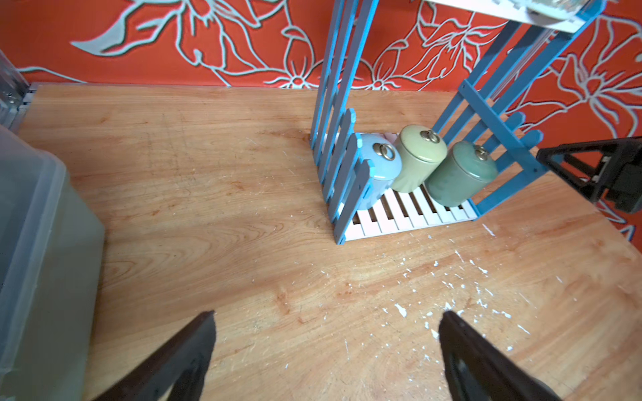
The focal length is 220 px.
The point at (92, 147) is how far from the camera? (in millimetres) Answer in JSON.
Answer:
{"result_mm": 338}
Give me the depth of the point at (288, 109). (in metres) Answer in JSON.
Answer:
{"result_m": 0.485}
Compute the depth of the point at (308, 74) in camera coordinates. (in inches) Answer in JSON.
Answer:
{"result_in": 21.3}
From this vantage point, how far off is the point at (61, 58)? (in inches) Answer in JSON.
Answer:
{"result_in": 14.9}
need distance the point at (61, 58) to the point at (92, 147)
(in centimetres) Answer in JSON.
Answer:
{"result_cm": 18.1}
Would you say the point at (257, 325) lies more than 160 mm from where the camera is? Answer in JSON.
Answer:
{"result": true}
